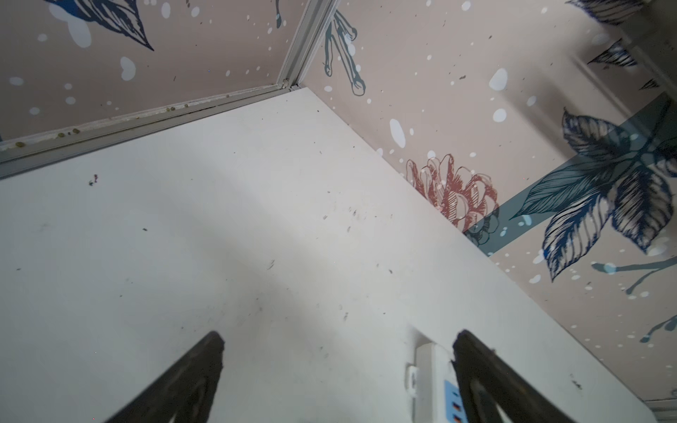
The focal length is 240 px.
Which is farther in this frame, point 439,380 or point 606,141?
point 606,141

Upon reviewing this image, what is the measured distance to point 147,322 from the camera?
17.4cm

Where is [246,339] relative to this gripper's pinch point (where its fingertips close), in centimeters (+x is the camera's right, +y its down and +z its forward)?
(-7.6, 5.5, 10.8)

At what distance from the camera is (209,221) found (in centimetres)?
24.1

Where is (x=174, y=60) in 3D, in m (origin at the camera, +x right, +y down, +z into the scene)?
(-0.216, -0.180, 0.314)

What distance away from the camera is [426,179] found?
57.6 centimetres

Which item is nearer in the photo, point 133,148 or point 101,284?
point 101,284

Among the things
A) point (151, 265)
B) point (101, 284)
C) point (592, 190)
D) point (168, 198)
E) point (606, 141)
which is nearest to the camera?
point (101, 284)

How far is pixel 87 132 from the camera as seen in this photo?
27.0 cm

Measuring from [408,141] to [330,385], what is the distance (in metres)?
0.476

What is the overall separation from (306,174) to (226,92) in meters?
0.232

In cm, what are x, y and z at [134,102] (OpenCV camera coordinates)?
(-26.1, -12.5, 30.7)

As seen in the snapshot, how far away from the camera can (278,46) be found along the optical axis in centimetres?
47.7

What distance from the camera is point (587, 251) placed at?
521 mm

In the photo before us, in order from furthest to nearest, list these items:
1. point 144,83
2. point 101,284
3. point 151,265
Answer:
point 144,83, point 151,265, point 101,284

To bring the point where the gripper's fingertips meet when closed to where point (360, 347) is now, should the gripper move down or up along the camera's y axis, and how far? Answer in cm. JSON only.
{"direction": "down", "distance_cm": 9.2}

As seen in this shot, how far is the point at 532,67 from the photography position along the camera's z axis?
0.419 metres

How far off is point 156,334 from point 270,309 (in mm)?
87

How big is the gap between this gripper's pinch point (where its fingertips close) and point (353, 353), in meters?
0.180

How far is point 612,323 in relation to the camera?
0.567 meters

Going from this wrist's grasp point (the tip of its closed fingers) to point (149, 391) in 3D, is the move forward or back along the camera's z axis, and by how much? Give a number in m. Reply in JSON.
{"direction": "back", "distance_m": 0.029}

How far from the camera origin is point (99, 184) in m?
0.206

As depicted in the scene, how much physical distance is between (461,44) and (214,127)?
0.450 metres

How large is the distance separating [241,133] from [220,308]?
8.90 inches

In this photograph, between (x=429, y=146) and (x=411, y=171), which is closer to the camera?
(x=429, y=146)

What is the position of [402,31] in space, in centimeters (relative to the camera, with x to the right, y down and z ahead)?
(12.7, -31.7, 46.1)

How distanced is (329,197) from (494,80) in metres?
0.381
